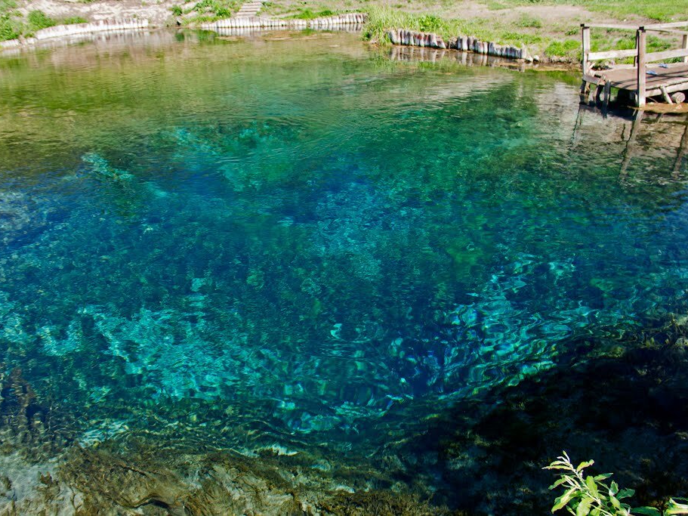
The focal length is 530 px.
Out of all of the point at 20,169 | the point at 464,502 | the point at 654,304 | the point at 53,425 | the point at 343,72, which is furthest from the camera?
the point at 343,72

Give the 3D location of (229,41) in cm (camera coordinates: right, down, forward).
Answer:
(-973, -1839, 4449)

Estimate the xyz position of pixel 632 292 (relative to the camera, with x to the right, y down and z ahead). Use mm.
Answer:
(5615, 677, 10406)

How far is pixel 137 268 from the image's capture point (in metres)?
11.6

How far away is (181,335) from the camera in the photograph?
966 centimetres

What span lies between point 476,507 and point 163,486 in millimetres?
3914

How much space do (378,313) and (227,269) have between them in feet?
11.9

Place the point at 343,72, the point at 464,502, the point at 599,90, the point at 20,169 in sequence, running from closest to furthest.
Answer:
1. the point at 464,502
2. the point at 20,169
3. the point at 599,90
4. the point at 343,72

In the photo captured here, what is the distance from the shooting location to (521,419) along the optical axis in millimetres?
7516

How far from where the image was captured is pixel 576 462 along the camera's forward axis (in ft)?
22.0

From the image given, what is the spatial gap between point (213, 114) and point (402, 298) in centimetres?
1551

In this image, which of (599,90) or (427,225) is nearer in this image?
(427,225)

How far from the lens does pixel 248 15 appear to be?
54366mm

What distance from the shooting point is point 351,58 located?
35185 mm

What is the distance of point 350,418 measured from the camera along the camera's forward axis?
25.7 ft

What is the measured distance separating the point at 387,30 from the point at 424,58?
8156 mm

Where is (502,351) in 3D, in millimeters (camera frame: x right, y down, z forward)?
(2720, 1609, 9112)

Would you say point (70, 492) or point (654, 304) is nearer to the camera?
point (70, 492)

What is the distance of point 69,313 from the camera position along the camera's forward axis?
10.2m

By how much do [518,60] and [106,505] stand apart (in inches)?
1276

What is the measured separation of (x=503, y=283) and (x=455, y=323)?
1.76 metres

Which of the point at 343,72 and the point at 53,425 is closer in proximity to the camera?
the point at 53,425

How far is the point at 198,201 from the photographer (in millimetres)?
14625
